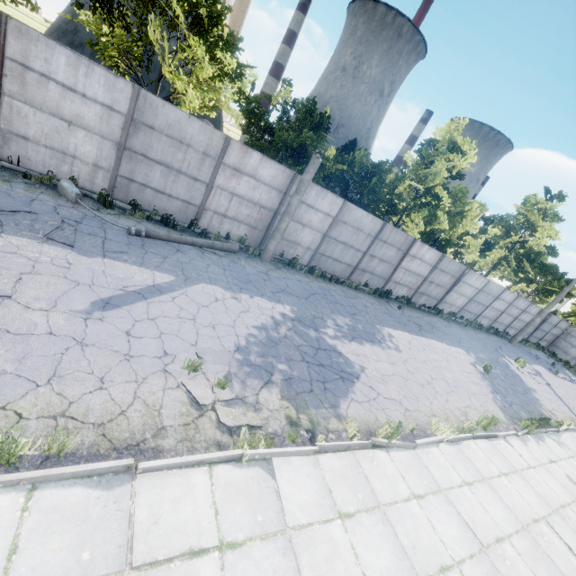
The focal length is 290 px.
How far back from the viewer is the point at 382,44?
7194cm

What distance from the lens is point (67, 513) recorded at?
3.08m

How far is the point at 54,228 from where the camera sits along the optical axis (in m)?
7.05

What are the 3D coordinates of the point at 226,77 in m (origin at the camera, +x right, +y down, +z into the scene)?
(-2.92, -9.95, 13.64)

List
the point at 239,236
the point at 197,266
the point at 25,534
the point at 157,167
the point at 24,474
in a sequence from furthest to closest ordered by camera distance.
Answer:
the point at 239,236, the point at 157,167, the point at 197,266, the point at 24,474, the point at 25,534

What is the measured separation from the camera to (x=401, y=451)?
650 cm

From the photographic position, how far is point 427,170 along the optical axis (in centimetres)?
1585

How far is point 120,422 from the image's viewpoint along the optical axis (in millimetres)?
4105

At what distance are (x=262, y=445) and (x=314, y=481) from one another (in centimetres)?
105

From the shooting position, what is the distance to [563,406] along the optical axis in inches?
645

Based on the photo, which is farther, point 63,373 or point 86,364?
point 86,364

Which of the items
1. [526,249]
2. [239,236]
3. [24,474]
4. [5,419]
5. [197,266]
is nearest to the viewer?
[24,474]

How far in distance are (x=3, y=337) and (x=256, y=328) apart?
16.2 feet

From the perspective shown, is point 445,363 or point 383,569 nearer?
point 383,569

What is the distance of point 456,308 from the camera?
21.8 m

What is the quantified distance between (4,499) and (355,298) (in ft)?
43.4

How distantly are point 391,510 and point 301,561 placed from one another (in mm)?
2119

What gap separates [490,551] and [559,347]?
38139 millimetres

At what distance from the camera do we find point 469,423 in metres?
8.50

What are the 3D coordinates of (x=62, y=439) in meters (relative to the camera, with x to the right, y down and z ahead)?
(-2.67, 1.79, 3.41)

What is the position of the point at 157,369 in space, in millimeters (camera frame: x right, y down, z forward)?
(-2334, 1462, 5168)

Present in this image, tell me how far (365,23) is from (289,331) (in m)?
94.1

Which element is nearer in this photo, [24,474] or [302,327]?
[24,474]
